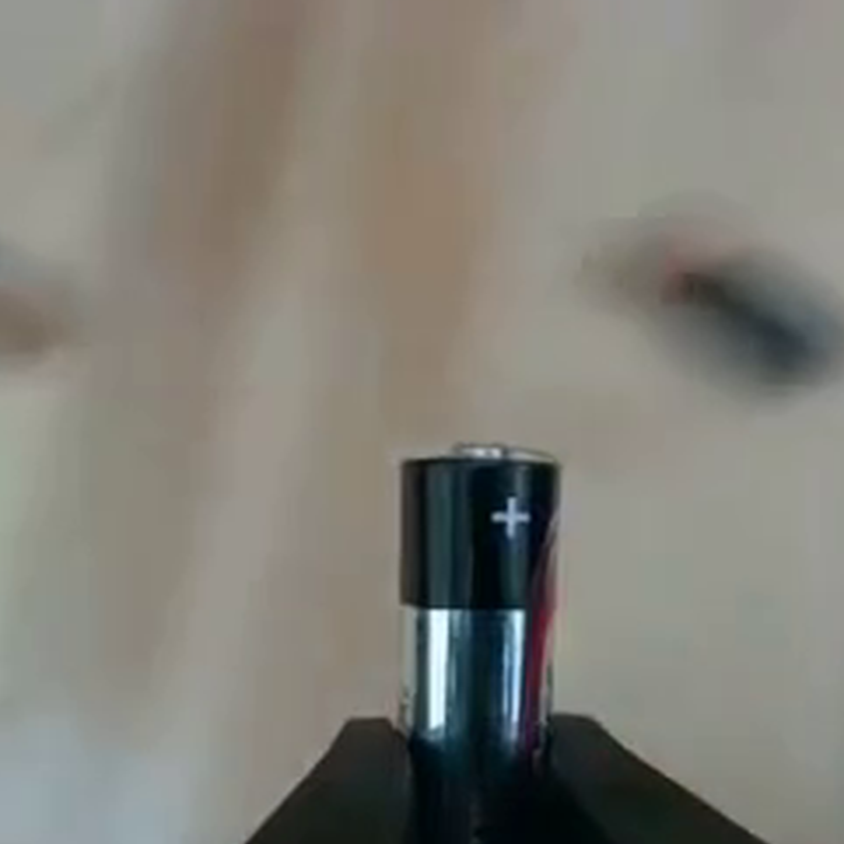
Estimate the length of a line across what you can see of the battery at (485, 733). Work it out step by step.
Real size ≈ 1.1 cm
Endpoints: (404, 731), (544, 735)
Apparent size = √((544 - 404)² + (735 - 731)²) = 140 px
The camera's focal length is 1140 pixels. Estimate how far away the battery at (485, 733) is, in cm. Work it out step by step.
Distance = focal length · real size / apparent size = 1140 · 1.1 / 140 = 9.0 cm
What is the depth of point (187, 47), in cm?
24.9
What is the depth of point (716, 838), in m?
0.08
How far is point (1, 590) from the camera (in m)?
0.22
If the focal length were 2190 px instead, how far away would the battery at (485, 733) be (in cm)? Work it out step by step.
Distance = focal length · real size / apparent size = 2190 · 1.1 / 140 = 17.2 cm
